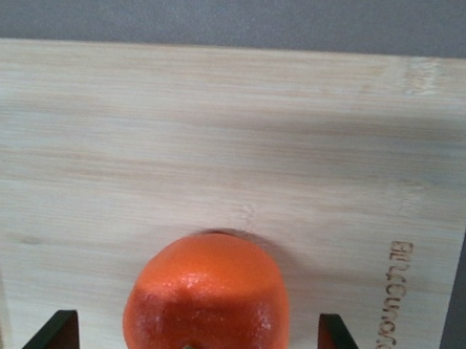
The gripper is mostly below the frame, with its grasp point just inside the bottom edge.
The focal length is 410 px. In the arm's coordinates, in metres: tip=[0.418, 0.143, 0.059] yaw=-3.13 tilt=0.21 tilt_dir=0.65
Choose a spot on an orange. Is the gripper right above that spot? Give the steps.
Orange: pixel (206, 313)
Going straight down, the gripper lands at: (199, 336)
Error right in the picture ~ 0.003 m
Error up in the picture ~ 0.011 m
Picture right, in the arm's axes = (cos(yaw), sin(yaw)) = (cos(-3.13), sin(-3.13)) = (-1.000, -0.012)
Picture up, in the arm's axes = (-sin(yaw), cos(yaw)) = (0.012, -1.000)
Move = error right * picture right + error up * picture up = 0.003 * (-1.000, -0.012) + 0.011 * (0.012, -1.000) = (-0.003, -0.011) m
Goal = tip + move = (0.418, 0.143) + (-0.003, -0.011) = (0.415, 0.132) m
Distance to move = sqrt((-0.003)**2 + (-0.011)**2) = 0.011 m
Lined up (within 0.02 m)? 0.011 < 0.02, so yes
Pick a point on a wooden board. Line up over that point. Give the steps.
Wooden board: pixel (108, 151)
Going straight down, the gripper lands at: (199, 336)
Error right in the picture ~ -0.056 m
Error up in the picture ~ 0.069 m
Picture right, in the arm's axes = (cos(yaw), sin(yaw)) = (cos(-3.13), sin(-3.13)) = (-1.000, -0.012)
Picture up, in the arm's axes = (-sin(yaw), cos(yaw)) = (0.012, -1.000)
Move = error right * picture right + error up * picture up = -0.056 * (-1.000, -0.012) + 0.069 * (0.012, -1.000) = (0.057, -0.068) m
Goal = tip + move = (0.418, 0.143) + (0.057, -0.068) = (0.475, 0.075) m
Distance to move = sqrt(0.057**2 + (-0.068)**2) = 0.089 m
Lined up before the move (within 0.02 m)? 0.089 >= 0.02, so no
